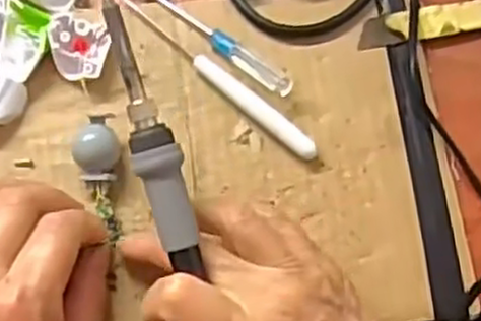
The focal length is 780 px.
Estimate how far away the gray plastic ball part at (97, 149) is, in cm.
39.9
